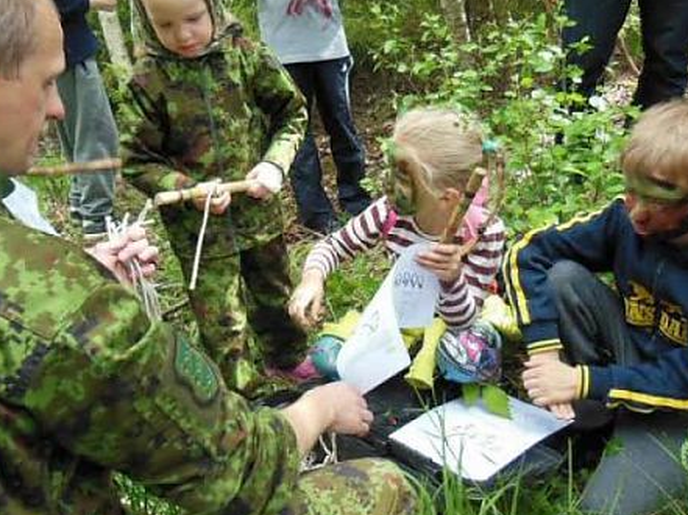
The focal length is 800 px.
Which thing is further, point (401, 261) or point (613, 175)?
point (613, 175)

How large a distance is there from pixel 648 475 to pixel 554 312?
0.52 m

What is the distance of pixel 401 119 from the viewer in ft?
8.28

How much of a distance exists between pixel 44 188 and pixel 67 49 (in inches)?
84.2

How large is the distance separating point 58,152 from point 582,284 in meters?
6.57

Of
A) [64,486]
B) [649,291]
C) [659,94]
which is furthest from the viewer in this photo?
[659,94]

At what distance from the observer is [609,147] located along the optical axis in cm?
294

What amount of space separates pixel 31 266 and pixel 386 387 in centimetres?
157

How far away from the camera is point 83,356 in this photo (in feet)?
3.95

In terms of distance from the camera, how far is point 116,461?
4.47ft

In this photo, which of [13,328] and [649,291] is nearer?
[13,328]

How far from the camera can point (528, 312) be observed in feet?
7.90

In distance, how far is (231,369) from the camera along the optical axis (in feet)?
9.62

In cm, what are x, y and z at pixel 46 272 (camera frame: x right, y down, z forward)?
(-45, 2, 121)

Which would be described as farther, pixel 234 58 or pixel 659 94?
pixel 659 94

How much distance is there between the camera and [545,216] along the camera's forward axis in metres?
2.77

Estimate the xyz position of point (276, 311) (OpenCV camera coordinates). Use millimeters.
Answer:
(-261, 209, 3120)

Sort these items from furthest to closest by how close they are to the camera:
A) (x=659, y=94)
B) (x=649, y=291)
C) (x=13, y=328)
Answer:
(x=659, y=94) > (x=649, y=291) > (x=13, y=328)

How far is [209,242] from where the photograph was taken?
2823mm

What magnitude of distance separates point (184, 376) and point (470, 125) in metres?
1.43

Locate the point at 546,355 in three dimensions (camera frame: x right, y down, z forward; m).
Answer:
(0.59, 0.28, 2.35)

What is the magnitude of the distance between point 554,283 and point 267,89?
121cm

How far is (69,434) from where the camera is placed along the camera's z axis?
1275 millimetres
